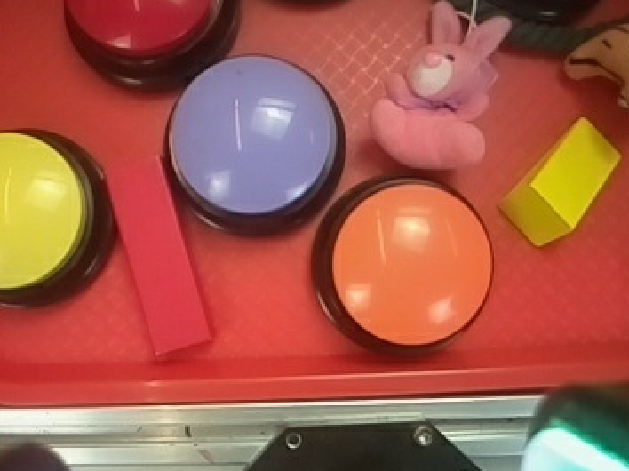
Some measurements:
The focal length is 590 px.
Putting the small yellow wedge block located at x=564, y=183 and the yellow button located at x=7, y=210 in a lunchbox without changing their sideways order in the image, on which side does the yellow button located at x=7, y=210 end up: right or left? left
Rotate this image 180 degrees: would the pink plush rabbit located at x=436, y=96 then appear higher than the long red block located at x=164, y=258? no
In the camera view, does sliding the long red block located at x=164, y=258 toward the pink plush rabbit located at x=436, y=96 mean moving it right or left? right
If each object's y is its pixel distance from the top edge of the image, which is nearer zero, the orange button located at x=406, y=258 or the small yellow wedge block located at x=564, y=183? the small yellow wedge block
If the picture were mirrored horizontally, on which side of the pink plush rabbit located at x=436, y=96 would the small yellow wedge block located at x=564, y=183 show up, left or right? left
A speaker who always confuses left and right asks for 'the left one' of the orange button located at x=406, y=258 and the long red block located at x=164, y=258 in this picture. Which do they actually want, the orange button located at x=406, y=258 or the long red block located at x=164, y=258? the orange button
